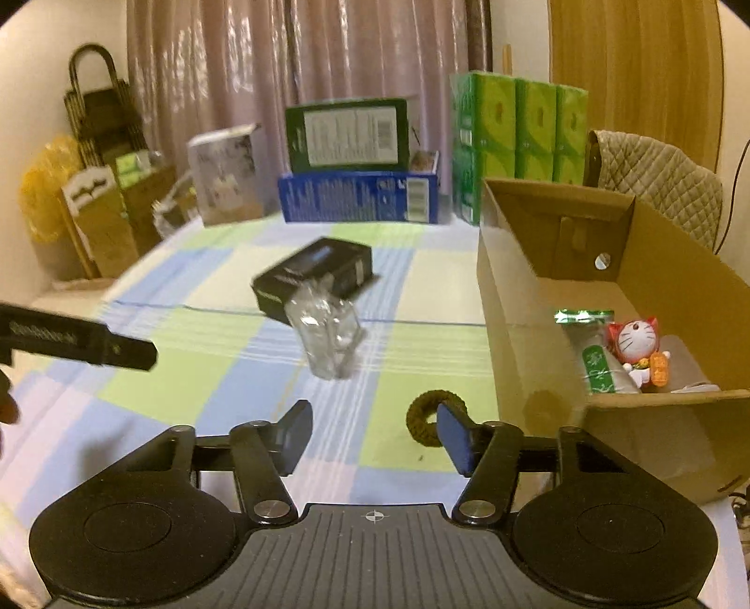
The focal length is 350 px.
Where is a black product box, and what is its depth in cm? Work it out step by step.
Pixel: (345, 261)
Edges: (257, 302), (371, 251)
Apparent span = √((371 − 257)² + (302 − 251)²) = 125 px
Actual span ≈ 14.7 cm
Depth = focal length × actual span / apparent span = 350 × 14.7 / 125 = 41.2 cm
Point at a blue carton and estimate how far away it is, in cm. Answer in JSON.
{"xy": [321, 195], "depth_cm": 57.7}
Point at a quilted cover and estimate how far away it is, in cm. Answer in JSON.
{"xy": [647, 167], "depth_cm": 52.5}
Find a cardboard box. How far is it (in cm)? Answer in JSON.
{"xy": [373, 134], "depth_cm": 50.0}
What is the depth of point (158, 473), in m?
0.06
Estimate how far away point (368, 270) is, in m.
0.43
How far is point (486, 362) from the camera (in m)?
0.31
